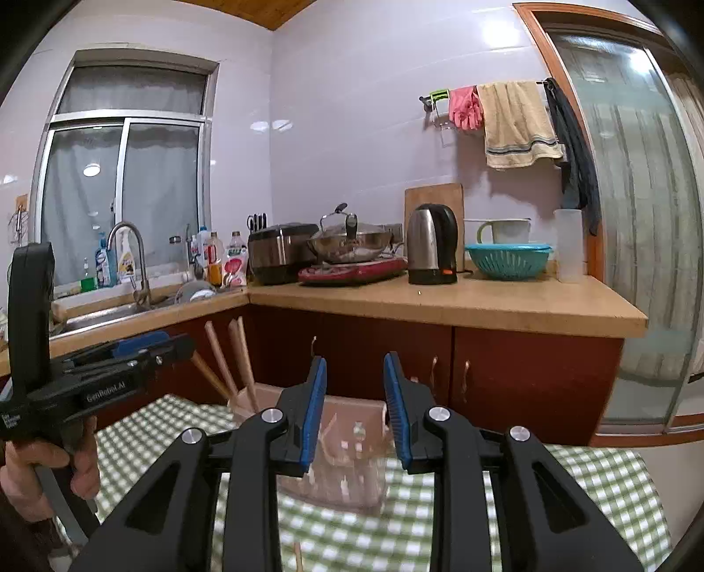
<question>Which sits closer to the camera, the surface at (385, 142) or the surface at (385, 329), in this frame? Answer in a sentence.</question>
<answer>For the surface at (385, 142) versus the surface at (385, 329), closer to the camera is the surface at (385, 329).</answer>
<question>Calculate the distance from the surface at (385, 142) to the surface at (238, 181). Answer in a sentence.</question>
<answer>The real-world distance between the surface at (385, 142) and the surface at (238, 181) is approximately 91.7 centimeters.</answer>
<question>what's the real distance the surface at (385, 329) to the surface at (345, 341)
Answer in a sentence.</question>
<answer>In the real scene, the surface at (385, 329) and the surface at (345, 341) are separated by 13.5 centimeters, point to point.</answer>
